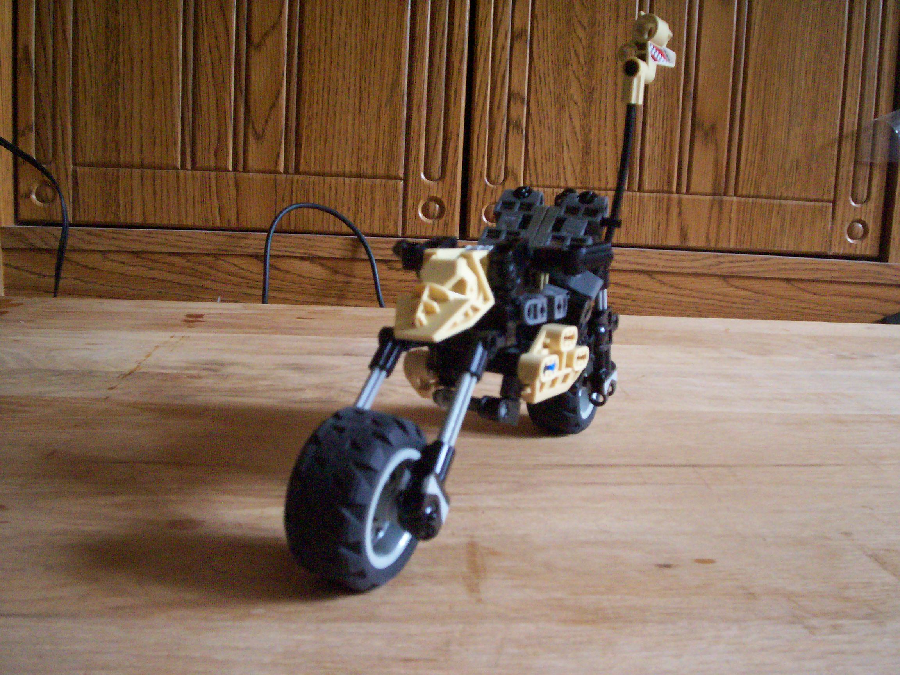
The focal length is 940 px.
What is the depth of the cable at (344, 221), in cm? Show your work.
Endpoints: (263, 257), (375, 258)
Physical size ≈ 11.6 cm
Apparent size = sqrt((375 - 263)^2 + (258 - 257)^2) = 112 px
Distance from the camera = focal length * physical size / apparent size = 940 * 11.6 / 112 = 97.4 cm
